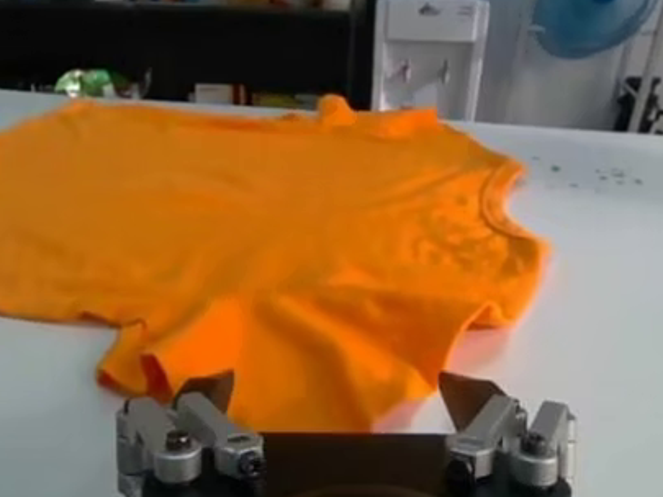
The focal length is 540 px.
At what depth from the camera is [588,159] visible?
53.8 cm

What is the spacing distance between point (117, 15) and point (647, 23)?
1729 mm

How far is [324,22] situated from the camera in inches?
71.58

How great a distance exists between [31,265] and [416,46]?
53.45 inches

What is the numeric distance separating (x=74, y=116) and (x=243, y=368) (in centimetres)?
52.1

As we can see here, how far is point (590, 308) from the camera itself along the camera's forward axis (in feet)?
1.010

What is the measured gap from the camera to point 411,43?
148.5 cm

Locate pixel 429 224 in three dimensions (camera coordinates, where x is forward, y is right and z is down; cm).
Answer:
(39.4, 7.1, -1.7)

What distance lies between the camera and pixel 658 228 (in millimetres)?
403

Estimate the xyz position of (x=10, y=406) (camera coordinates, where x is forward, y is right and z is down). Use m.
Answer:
(0.228, -0.141, 0.069)

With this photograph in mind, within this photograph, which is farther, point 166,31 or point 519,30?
point 166,31

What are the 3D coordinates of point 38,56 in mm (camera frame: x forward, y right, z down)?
(2103, -1176, -770)

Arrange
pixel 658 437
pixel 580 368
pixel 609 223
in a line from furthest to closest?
pixel 609 223
pixel 580 368
pixel 658 437

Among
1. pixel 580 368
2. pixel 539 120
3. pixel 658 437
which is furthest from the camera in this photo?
pixel 539 120

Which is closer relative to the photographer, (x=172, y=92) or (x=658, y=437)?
(x=658, y=437)

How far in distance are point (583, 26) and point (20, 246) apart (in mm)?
1413

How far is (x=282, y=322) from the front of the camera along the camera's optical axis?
0.878 feet

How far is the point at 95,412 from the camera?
0.227 metres

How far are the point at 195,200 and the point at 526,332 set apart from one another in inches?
10.60

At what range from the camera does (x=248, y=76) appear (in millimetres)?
1962

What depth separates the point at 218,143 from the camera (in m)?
0.566

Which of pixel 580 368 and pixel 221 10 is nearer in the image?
pixel 580 368

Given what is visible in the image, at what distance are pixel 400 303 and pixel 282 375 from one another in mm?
72
